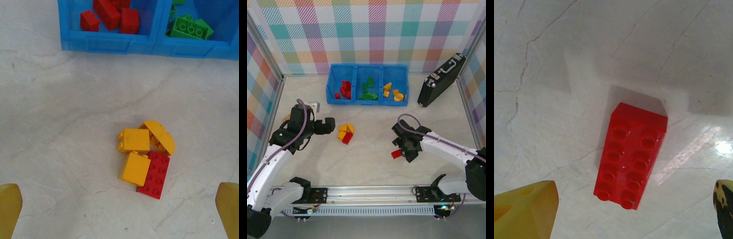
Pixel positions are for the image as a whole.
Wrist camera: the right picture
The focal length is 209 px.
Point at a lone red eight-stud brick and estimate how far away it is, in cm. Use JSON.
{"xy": [631, 154], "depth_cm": 12.2}
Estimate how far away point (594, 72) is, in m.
0.13
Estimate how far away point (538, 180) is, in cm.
17.4
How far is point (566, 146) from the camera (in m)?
0.15
